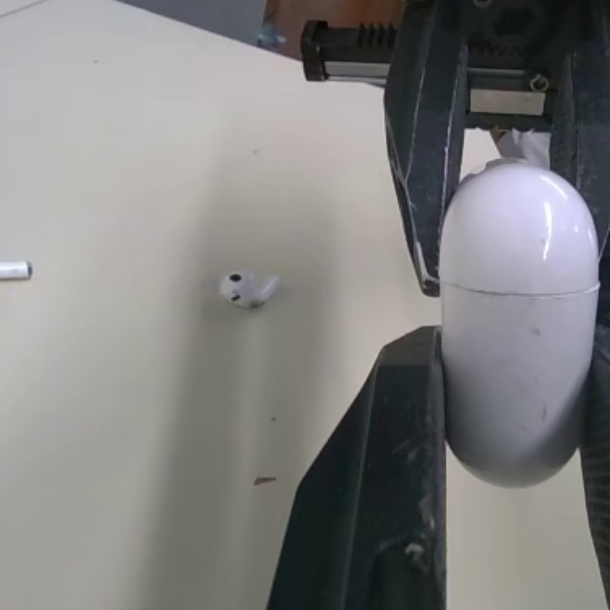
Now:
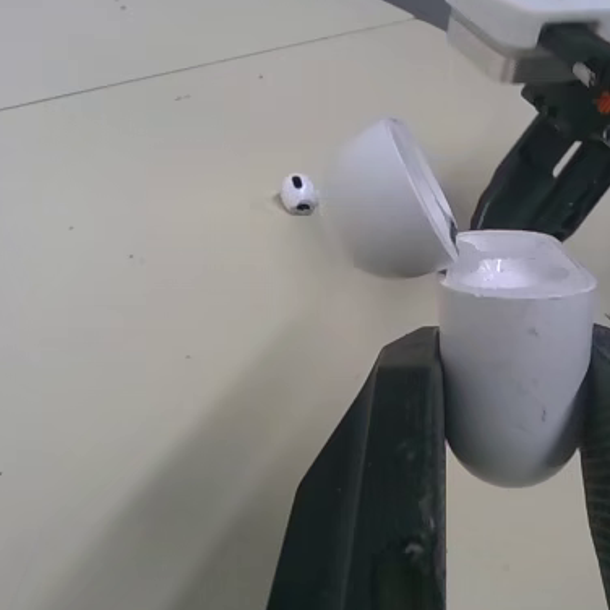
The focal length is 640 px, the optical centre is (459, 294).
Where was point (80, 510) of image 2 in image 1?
out of view
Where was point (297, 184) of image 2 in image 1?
out of view
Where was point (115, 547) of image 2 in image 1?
out of view
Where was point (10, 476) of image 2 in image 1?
out of view
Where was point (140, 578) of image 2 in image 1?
out of view
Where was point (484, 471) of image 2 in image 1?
on the gripper
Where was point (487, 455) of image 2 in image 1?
on the gripper
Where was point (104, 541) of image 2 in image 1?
out of view
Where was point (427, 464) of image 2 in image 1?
on the gripper
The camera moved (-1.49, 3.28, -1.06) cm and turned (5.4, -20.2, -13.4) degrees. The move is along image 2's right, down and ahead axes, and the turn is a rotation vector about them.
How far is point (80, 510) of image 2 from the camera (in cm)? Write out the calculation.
Match in image 1: out of view, so can't triangulate
Depth ≈ 14.3 cm
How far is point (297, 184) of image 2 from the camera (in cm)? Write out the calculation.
Match in image 1: out of view, so can't triangulate
Depth ≈ 27.5 cm
